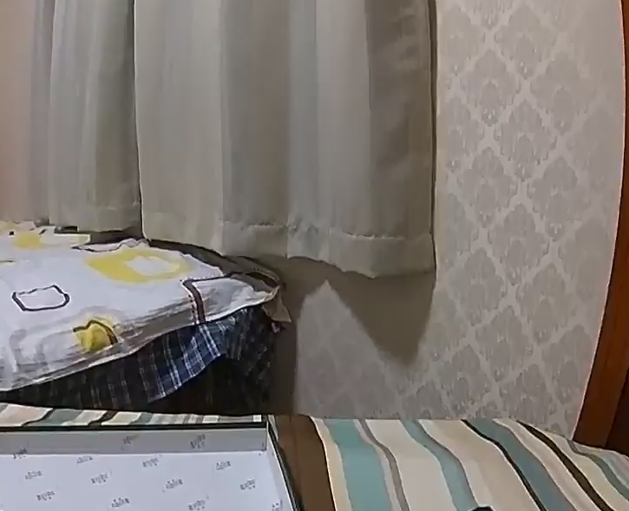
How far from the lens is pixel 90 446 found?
50.2cm

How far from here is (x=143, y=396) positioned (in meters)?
0.995

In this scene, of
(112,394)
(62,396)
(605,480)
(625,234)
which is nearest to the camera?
(605,480)

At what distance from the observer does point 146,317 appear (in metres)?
0.995

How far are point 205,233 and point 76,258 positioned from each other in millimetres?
349

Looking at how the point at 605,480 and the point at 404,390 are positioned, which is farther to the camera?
the point at 404,390

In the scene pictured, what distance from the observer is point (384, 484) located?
1.630ft

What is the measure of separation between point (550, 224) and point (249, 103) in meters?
0.649

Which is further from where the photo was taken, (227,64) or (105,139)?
(105,139)

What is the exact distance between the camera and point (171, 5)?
4.061 ft

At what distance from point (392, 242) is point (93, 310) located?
58.3 centimetres

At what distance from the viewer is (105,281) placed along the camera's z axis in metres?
1.090

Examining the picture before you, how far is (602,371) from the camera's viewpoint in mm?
807

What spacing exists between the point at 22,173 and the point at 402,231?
6.590 ft

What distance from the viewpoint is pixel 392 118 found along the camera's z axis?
3.086ft

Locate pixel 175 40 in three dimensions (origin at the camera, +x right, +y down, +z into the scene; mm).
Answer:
(-325, -561, 1247)

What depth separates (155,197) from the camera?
139.5 cm

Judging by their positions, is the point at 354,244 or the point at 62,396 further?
the point at 354,244

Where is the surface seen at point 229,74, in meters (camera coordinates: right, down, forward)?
(-0.170, -0.400, 1.105)

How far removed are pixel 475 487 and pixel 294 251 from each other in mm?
739

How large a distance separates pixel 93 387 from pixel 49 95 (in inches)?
49.19

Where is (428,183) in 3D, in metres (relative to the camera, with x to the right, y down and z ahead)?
(0.213, -0.140, 0.983)

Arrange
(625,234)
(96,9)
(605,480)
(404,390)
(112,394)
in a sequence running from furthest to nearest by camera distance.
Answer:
(96,9) > (404,390) > (112,394) > (625,234) > (605,480)
